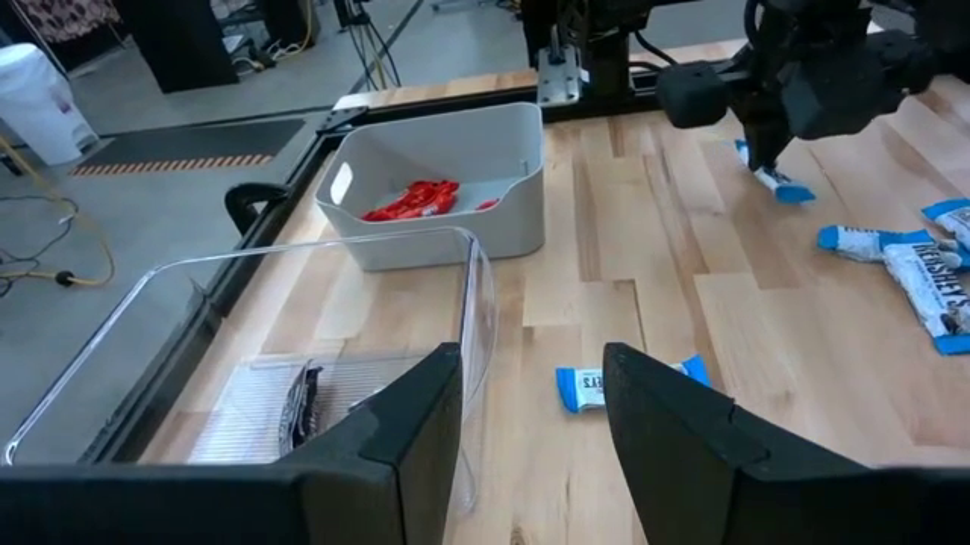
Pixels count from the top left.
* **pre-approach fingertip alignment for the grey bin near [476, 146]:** 2.5 cm to the left, 1.1 cm up
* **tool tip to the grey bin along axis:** 41.4 cm
